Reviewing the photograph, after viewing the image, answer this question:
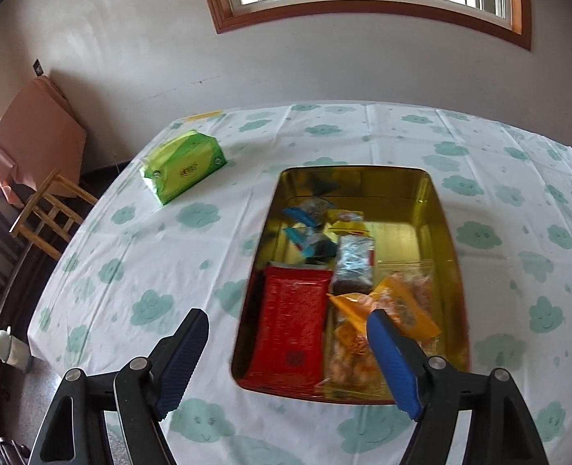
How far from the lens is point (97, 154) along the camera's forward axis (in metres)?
1.74

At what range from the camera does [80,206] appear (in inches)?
69.29

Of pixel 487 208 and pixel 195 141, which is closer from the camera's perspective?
pixel 487 208

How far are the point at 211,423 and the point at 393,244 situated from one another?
25.9 centimetres

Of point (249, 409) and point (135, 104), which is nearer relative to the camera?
point (249, 409)

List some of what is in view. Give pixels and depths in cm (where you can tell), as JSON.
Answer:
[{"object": "wooden chair", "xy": [51, 210]}, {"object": "gold tin", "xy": [439, 213], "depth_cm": 21.7}, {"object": "green tissue pack", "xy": [183, 165], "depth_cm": 37.1}, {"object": "red packet", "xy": [293, 328], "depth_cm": 18.8}, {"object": "orange packet", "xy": [403, 308], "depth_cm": 16.8}]

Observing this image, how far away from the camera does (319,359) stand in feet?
0.56

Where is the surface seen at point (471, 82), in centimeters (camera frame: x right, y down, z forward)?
(87.5, -73.1, 78.8)

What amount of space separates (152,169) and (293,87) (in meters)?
1.00

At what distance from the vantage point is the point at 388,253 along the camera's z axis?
0.826ft

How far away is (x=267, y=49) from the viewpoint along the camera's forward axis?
0.98 metres

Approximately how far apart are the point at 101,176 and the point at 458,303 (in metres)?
2.68

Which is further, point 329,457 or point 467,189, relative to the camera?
point 467,189

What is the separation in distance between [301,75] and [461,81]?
2.595ft

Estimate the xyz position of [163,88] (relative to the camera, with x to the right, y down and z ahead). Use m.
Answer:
(-0.745, -0.893, 1.224)

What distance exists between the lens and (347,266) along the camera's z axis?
215 millimetres

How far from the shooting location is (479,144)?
353mm

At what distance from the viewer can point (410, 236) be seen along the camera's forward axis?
10.24 inches
